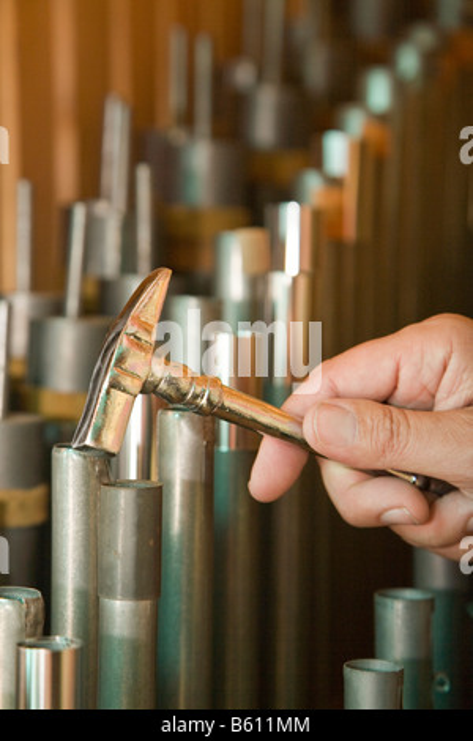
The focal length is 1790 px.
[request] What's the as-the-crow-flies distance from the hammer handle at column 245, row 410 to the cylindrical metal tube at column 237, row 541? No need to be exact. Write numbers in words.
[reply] eight centimetres
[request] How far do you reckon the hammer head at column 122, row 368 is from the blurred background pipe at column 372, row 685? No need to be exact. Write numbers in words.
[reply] twelve centimetres
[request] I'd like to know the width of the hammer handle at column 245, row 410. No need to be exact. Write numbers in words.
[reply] one centimetre
